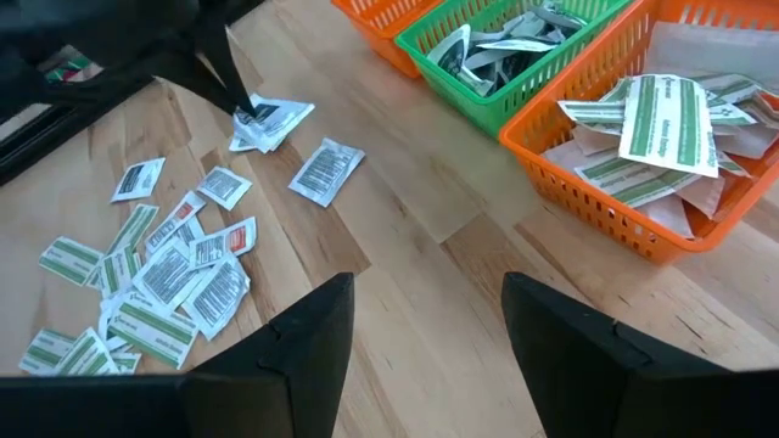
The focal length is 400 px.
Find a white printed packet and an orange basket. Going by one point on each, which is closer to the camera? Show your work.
White printed packet: pixel (331, 164), depth ≈ 33.1 cm
Orange basket: pixel (610, 60), depth ≈ 24.1 cm
Depths: 24.1 < 33.1
Closer: orange basket
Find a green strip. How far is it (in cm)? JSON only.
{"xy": [147, 316], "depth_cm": 31.3}
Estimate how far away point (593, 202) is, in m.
0.200
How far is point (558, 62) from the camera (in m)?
0.242
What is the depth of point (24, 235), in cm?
44.1
